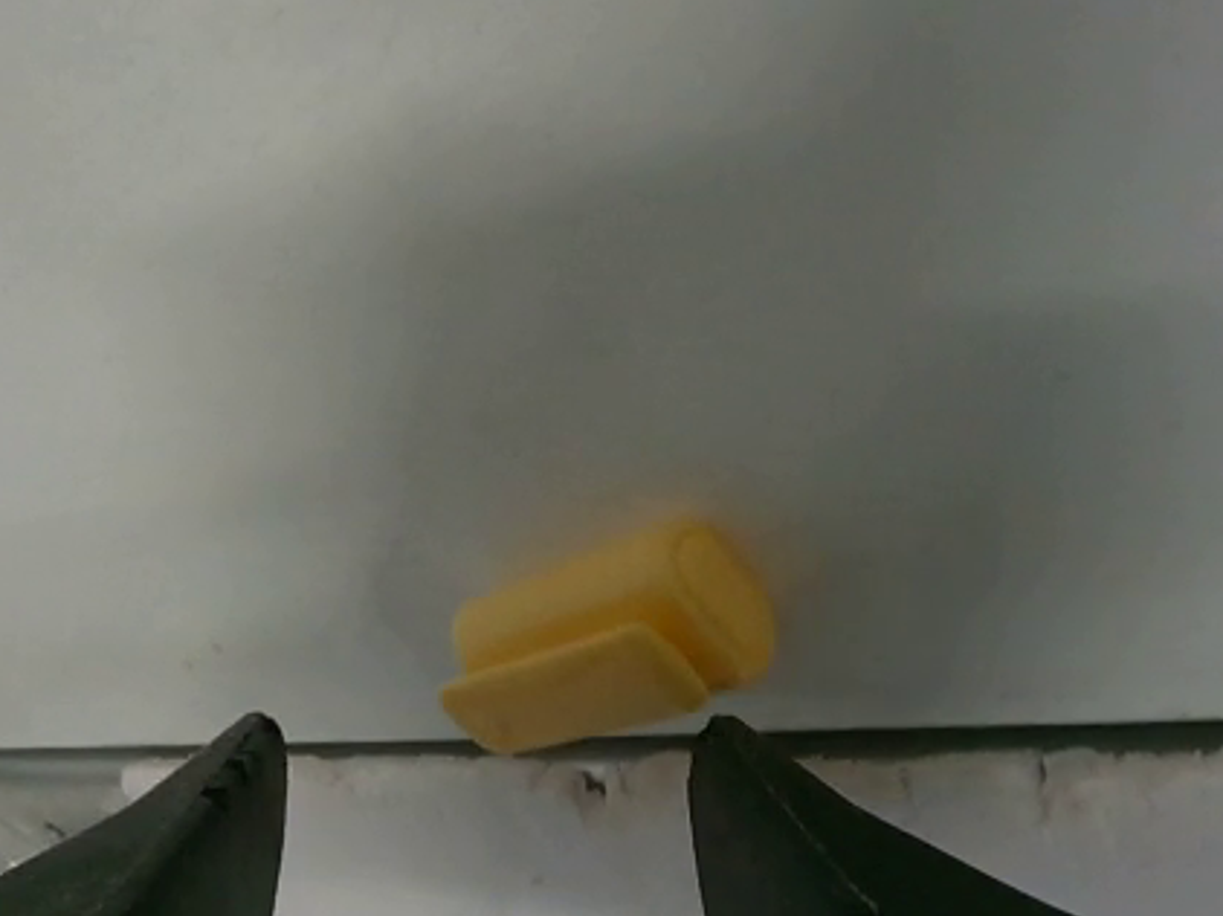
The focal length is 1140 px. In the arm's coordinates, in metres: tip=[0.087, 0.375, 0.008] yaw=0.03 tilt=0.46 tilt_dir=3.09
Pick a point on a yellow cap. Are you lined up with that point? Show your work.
Yellow cap: pixel (615, 639)
Where the gripper would land: (510, 701)
Offset right in the picture ~ 0.013 m
Offset up in the picture ~ 0.019 m
Picture right, in the arm's axes = (cos(yaw), sin(yaw)) = (cos(0.03), sin(0.03)) = (1.000, 0.030)
Picture up, in the arm's axes = (-sin(yaw), cos(yaw)) = (-0.030, 1.000)
Move = offset right * picture right + offset up * picture up = 0.013 * (1.000, 0.030) + 0.019 * (-0.030, 1.000) = (0.012, 0.019) m
Goal = tip + move = (0.087, 0.375) + (0.012, 0.019) = (0.099, 0.394) m
Distance to move = sqrt(0.012**2 + 0.019**2) = 0.022 m
Lined up (within 0.02 m)? 0.022 >= 0.02, so no
